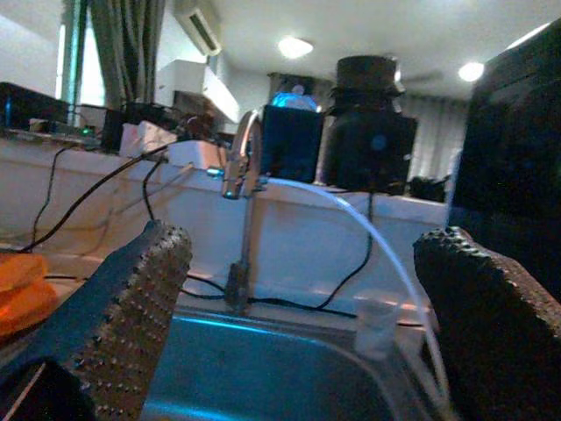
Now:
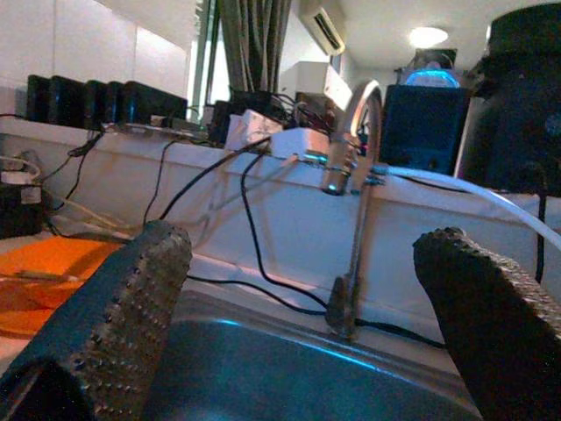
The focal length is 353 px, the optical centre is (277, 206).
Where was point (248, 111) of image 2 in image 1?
[143, 123]
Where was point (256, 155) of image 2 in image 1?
[154, 163]
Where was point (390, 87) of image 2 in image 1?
[266, 107]
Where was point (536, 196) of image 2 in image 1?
[367, 193]
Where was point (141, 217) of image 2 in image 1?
[29, 225]
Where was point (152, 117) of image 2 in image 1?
[31, 121]
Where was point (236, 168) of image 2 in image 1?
[136, 175]
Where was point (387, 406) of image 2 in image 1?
[274, 358]
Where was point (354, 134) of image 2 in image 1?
[243, 154]
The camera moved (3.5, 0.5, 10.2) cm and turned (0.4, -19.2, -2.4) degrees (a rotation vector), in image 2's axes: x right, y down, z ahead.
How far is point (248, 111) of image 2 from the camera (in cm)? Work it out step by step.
Match in image 1: (143, 123)
Lens distortion: small
With the camera's turn undone = (143, 123) rotated by (-0.4, 19.2, 2.4) degrees = (271, 128)
Shift in x = 271 - 248 = 23 px
Pixels from centre = 271 - 277 = -6 px
Depth = (focal length × move right - pixels from centre × move ahead) / shift = (353 × 3.5 - (-6) × 10.2) / 23 = (1235.5 - (-61.2)) / 23 = 1296.7 / 23 = 56.4 cm
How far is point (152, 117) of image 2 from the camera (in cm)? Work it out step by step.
Match in image 1: (31, 121)
Lens distortion: small
With the camera's turn undone = (31, 121) rotated by (-0.4, 19.2, 2.4) degrees = (181, 129)
Shift in x = 181 - 152 = 29 px
Pixels from centre = 181 - 277 = -96 px
Depth = (focal length × move right - pixels from centre × move ahead) / shift = (353 × 3.5 - (-96) × 10.2) / 29 = (1235.5 - (-979.2)) / 29 = 2214.7 / 29 = 76.4 cm
